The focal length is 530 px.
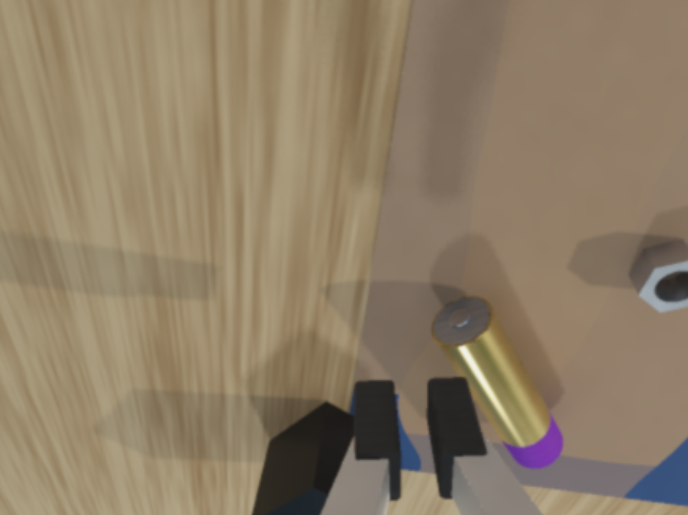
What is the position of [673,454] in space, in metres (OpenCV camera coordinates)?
(0.120, 0.072, 0.190)

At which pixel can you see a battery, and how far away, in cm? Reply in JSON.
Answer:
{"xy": [498, 380], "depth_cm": 14.6}

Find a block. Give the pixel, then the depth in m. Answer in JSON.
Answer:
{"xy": [302, 473], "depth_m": 0.176}

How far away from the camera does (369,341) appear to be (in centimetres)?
16.8

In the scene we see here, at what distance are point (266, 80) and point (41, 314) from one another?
0.116 metres

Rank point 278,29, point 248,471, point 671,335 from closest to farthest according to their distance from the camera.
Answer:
1. point 278,29
2. point 671,335
3. point 248,471

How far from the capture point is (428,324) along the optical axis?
16.1cm

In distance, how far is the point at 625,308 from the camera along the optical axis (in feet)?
0.486

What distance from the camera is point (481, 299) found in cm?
14.7

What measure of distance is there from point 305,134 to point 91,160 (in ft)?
0.185

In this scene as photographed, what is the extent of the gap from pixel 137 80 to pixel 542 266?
4.39 inches

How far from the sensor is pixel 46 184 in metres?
0.143

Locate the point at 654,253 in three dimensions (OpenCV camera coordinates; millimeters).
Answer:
(79, -1, 131)

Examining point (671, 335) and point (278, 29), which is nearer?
point (278, 29)

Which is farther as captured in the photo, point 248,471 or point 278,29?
point 248,471

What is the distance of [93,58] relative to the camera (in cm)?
11.9

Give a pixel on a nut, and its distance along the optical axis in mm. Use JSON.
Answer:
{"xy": [676, 286], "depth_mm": 137}

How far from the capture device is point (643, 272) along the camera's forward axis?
133 millimetres

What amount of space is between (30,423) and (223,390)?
89mm

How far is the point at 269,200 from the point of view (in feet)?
0.454
